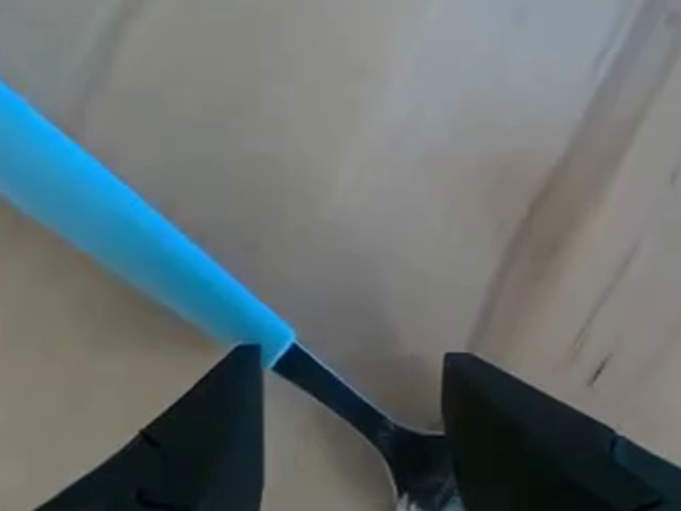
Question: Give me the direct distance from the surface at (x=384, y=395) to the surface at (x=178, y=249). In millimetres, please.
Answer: 44 millimetres.

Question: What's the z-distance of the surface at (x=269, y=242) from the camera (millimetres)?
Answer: 116 millimetres.

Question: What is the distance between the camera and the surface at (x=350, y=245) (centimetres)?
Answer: 11.7 centimetres.

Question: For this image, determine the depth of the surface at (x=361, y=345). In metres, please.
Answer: 0.118 metres.

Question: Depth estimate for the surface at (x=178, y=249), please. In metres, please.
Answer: 0.105 metres.

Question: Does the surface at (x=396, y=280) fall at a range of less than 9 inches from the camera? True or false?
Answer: True.

